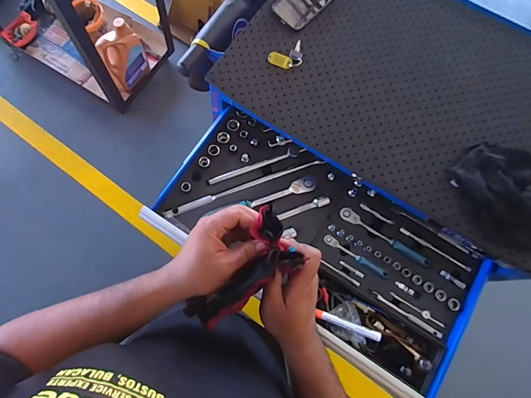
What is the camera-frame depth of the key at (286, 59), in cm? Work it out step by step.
Edges: (267, 60), (301, 45)
Real size across the view ≈ 7.3 cm
Apparent size = sqrt((301 - 267)^2 + (60 - 45)^2) = 37 px
Focal length ≈ 320 px
Distance from the camera = focal length * real size / apparent size = 320 * 7.3 / 37 = 63.1 cm
